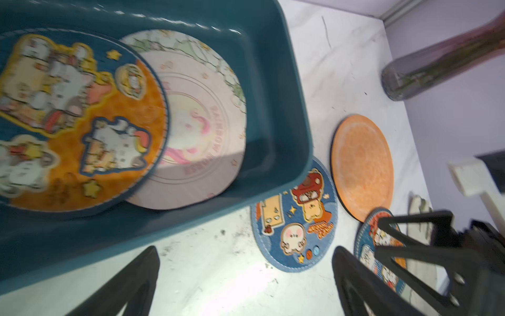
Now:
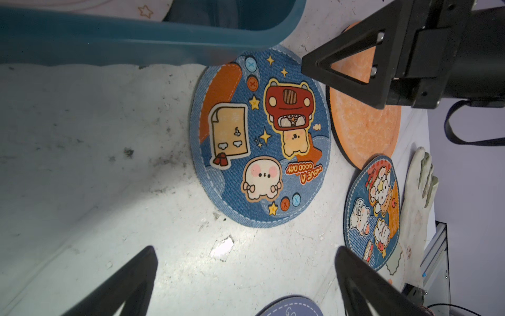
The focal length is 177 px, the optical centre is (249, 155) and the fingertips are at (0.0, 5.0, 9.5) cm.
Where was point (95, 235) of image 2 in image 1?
[208, 280]
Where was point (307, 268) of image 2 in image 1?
[329, 303]
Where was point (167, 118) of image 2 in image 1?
[239, 209]
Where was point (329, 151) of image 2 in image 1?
[337, 211]
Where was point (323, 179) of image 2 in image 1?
[334, 233]
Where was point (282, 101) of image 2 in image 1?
[301, 184]
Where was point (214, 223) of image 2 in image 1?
[265, 270]
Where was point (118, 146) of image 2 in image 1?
[218, 229]
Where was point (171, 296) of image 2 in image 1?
out of view
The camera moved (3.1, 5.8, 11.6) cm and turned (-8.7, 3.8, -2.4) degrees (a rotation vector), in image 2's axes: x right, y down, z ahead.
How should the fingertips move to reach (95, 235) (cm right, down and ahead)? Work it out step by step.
In image 1: (208, 280)
Lens distortion: small
Corrected for the turn = (208, 280) rotated by (8.7, -3.8, 2.4) degrees = (195, 243)
Parallax in x = 195 - 95 = 100 px
Pixels from centre = 195 - 249 = -54 px
Depth = (focal length · move right - pixels from centre · move ahead) / parallax = (177 · 3.1 - (-54) · 11.6) / 100 = (548.7 - (-626.4)) / 100 = 1175.1 / 100 = 11.8 cm
Right of the camera ≈ -10.3 cm
Down from the camera ≈ 5.0 cm
From the fingertips = (right, down, depth) - fingertips = (-10.3, 5.0, 11.8) - (0.0, 5.0, 9.5) = (-10.3, 0.0, 2.3) cm
Between the fingers? no
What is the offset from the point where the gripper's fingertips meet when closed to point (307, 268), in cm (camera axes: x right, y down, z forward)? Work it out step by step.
In image 1: (329, 303)
Lens distortion: small
Corrected for the turn = (329, 303) rotated by (8.7, -3.8, 2.4) degrees = (303, 262)
Parallax in y = 262 - 268 = -6 px, too small to triangulate
Depth by eye ≈ 21.7 cm
Right of the camera ≈ 7.1 cm
Down from the camera ≈ 12.9 cm
From the fingertips = (right, down, depth) - fingertips = (7.1, 12.9, 21.7) - (0.0, 5.0, 9.5) = (7.1, 7.9, 12.2) cm
Between the fingers? no
